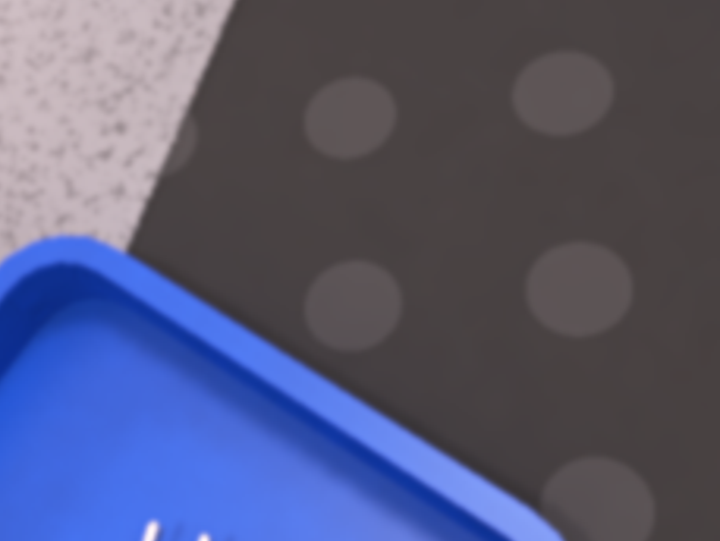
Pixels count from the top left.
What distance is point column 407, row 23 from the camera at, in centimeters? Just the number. 37.1
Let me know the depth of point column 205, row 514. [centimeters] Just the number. 32.1
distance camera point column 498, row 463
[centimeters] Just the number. 32.0
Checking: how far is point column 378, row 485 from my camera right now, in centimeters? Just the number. 31.8
